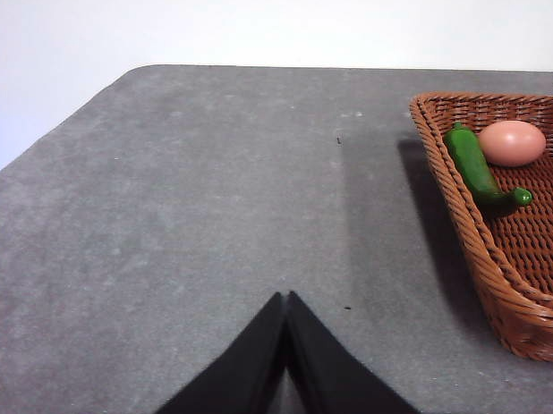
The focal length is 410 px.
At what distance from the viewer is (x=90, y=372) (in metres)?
0.23

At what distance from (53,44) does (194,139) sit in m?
0.43

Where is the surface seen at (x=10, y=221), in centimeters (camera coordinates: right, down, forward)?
(-22.4, 1.2, 34.9)

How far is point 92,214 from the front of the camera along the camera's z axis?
1.168 feet

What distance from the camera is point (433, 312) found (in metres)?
0.26

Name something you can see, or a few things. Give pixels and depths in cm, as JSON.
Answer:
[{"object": "brown wicker basket", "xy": [494, 259], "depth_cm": 21.2}, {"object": "green pepper", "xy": [472, 164], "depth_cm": 34.1}, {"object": "pinkish egg", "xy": [512, 142], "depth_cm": 36.3}]

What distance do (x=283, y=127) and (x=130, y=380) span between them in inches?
13.71

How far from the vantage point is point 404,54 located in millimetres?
685

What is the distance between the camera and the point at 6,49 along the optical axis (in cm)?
72.5

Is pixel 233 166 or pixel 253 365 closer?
pixel 253 365

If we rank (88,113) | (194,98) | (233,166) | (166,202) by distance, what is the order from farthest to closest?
(194,98) > (88,113) > (233,166) > (166,202)

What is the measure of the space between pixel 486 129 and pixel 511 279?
229 millimetres

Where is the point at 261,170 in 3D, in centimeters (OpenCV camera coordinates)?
(-1.5, -3.8, 41.5)

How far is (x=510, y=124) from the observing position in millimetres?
372

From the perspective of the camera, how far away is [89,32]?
2.299 feet

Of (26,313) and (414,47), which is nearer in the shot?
(26,313)

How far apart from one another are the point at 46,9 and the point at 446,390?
79.1 cm

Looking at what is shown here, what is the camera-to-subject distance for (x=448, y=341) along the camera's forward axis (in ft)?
0.80
